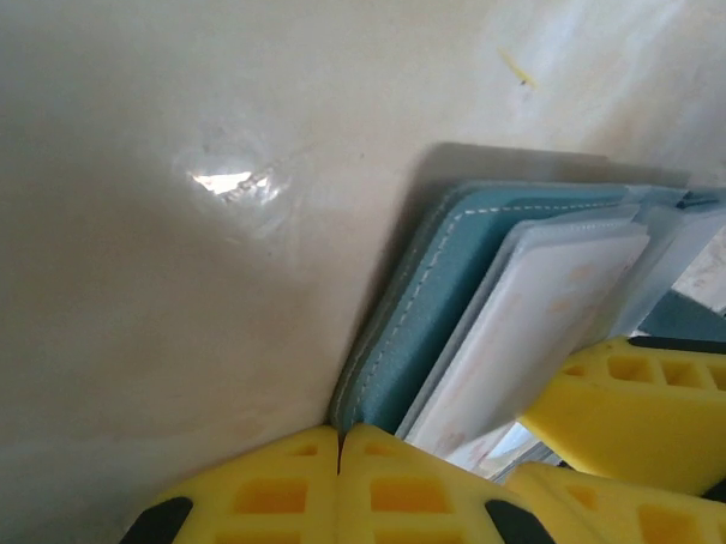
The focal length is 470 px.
- the holder at (438, 296) side relative to gripper (left/right): right
